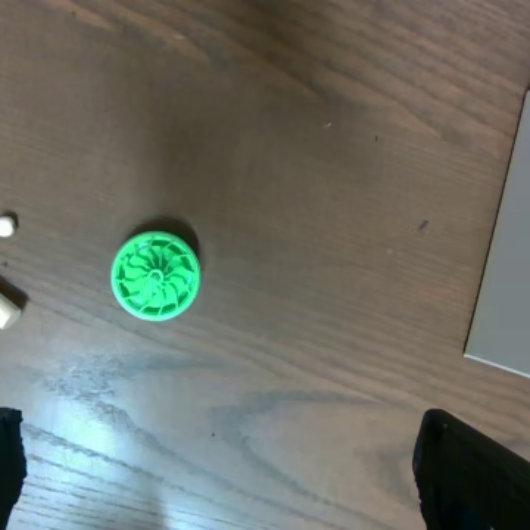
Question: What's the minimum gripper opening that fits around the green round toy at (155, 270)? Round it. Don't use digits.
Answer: Five centimetres

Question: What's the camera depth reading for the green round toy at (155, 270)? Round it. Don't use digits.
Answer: Twenty-eight centimetres

